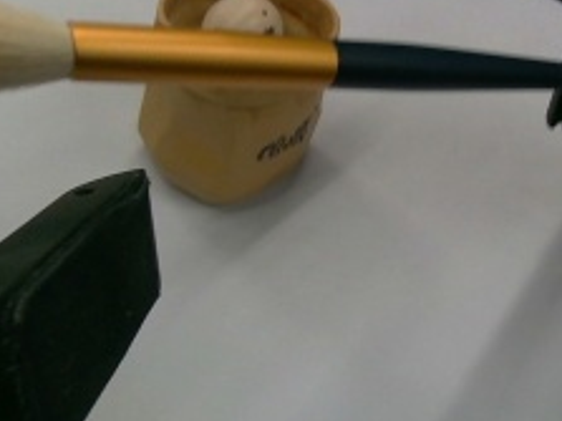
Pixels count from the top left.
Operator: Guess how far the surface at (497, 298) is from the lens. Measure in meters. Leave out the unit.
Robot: 0.249
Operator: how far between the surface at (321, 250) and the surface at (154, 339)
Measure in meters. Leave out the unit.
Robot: 0.080
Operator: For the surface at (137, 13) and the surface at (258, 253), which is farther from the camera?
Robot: surface at (137, 13)
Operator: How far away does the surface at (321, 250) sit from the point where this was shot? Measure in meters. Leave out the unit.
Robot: 0.252
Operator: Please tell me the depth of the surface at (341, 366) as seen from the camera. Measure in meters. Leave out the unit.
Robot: 0.220
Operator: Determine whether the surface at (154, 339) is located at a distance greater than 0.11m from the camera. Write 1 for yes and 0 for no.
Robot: 1
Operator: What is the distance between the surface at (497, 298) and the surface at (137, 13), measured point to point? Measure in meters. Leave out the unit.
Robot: 0.261
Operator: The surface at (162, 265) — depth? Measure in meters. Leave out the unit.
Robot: 0.237
